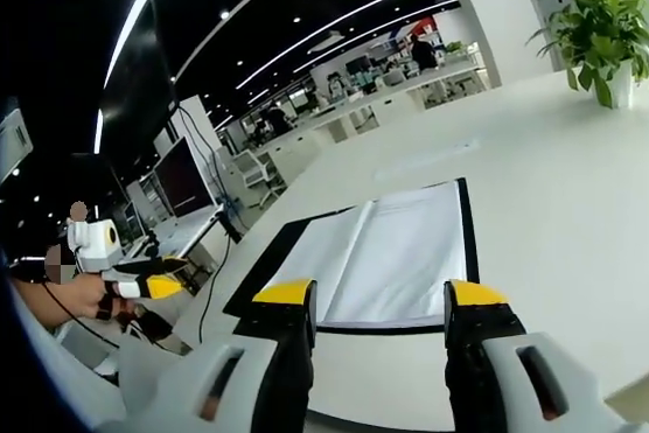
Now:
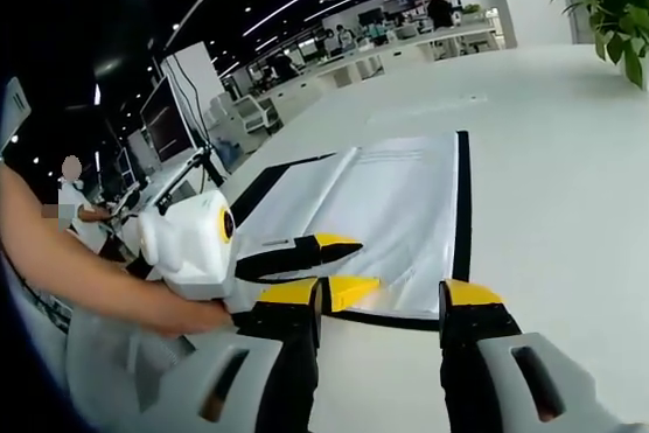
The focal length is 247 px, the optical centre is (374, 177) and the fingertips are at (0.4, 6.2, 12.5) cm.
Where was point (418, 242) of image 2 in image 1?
[435, 271]
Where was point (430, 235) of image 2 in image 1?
[445, 266]
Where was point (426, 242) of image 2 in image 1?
[442, 270]
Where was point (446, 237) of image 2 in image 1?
[457, 265]
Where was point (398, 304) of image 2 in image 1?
[417, 316]
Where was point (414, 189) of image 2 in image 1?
[428, 232]
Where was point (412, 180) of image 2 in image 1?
[425, 225]
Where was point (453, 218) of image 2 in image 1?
[462, 251]
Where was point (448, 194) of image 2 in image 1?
[456, 232]
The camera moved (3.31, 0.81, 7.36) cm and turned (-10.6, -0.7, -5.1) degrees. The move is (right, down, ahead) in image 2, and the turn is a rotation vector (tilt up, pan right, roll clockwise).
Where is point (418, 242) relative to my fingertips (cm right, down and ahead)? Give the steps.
Same point in image 1: (435, 271)
Lens distortion: too large to triangulate
Estimated depth: about 22.7 cm
Right of the camera: about 4.2 cm
Down from the camera: about 6.2 cm
Offset = (right, down, depth) - fingertips = (4.2, 6.2, 22.7) - (0.4, 6.2, 12.5) = (3.8, 0.0, 10.2) cm
Between the fingers? no
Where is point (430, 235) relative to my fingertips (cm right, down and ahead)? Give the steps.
Same point in image 1: (445, 266)
Lens distortion: too large to triangulate
Estimated depth: about 22.7 cm
Right of the camera: about 5.4 cm
Down from the camera: about 5.6 cm
Offset = (right, down, depth) - fingertips = (5.4, 5.6, 22.7) - (0.4, 6.2, 12.5) = (5.0, -0.6, 10.2) cm
Between the fingers? no
